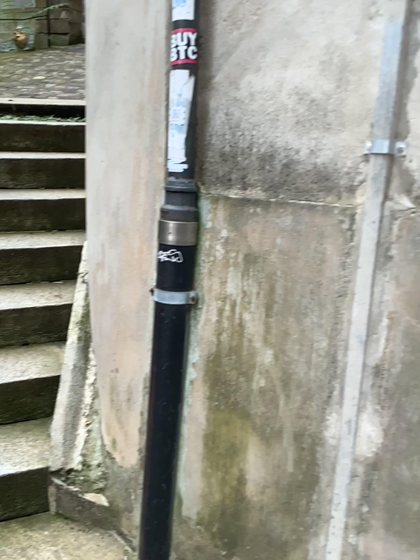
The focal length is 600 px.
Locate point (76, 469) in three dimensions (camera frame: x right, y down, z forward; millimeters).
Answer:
(-463, 654, 2100)

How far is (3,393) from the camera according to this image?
2309 mm

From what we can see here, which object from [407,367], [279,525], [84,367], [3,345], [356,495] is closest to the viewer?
[407,367]

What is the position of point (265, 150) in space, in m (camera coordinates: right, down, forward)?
(0.15, -0.35, 1.59)

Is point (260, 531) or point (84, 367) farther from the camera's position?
point (84, 367)

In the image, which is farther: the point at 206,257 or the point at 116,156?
the point at 116,156

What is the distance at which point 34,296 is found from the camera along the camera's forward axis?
2.65 metres

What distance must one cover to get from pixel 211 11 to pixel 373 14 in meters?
0.48

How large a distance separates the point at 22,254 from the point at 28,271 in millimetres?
110

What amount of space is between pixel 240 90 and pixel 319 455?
0.98m

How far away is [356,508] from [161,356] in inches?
25.5

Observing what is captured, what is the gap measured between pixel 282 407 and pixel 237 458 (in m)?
0.22

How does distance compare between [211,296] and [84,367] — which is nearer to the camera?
[211,296]

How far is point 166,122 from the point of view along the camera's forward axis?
5.36ft

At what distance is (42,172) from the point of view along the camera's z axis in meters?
3.31

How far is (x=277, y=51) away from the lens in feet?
5.10

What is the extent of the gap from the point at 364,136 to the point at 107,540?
149cm

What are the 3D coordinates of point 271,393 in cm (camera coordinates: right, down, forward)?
(16, 30, 162)

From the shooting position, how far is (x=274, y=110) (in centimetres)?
157

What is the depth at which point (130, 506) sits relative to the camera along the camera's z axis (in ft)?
6.36

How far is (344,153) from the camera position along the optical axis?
147 cm

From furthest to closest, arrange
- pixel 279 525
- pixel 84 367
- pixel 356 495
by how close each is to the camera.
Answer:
pixel 84 367 > pixel 279 525 > pixel 356 495

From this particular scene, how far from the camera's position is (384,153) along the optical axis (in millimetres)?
1406
